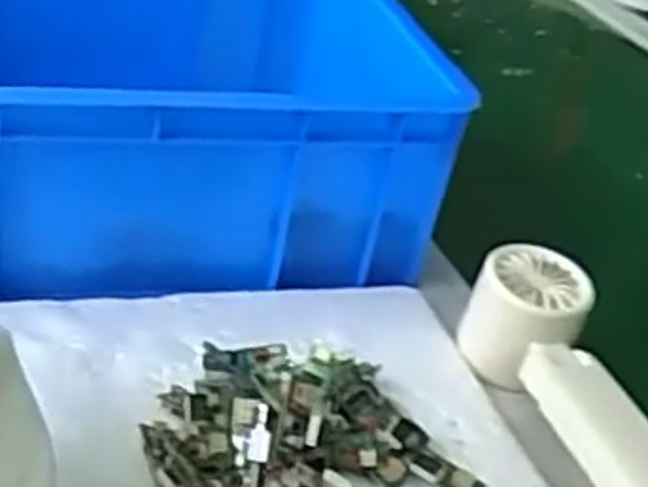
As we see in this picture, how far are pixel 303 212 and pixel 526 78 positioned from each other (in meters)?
0.469

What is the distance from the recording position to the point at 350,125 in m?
0.539

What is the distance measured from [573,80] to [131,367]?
1.952 feet

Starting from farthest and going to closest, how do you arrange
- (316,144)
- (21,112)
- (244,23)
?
(244,23)
(316,144)
(21,112)

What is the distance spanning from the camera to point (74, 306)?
1.763 ft

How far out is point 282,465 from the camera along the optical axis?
435 millimetres

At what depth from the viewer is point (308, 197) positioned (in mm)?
559

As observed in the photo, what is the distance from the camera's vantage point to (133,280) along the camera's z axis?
0.567 m

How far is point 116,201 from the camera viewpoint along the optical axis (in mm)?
531

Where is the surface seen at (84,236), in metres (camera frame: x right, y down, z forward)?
(-0.121, -0.003, 0.540)

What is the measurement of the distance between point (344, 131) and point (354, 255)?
7.7cm

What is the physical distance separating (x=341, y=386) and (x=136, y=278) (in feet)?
0.503

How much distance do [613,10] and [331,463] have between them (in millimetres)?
889

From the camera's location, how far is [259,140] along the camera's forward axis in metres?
0.528

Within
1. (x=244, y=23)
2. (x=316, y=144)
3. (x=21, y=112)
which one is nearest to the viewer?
(x=21, y=112)

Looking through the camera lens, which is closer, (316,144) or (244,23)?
(316,144)

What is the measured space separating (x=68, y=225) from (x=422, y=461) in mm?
210

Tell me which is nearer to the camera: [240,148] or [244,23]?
[240,148]

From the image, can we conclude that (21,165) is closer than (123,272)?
Yes

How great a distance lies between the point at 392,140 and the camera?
0.551 metres

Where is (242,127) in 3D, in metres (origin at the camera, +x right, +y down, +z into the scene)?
(-0.039, -0.056, 0.518)

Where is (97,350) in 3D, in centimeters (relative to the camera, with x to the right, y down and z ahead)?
(-10.8, 5.1, 50.9)

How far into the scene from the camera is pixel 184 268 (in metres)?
0.570
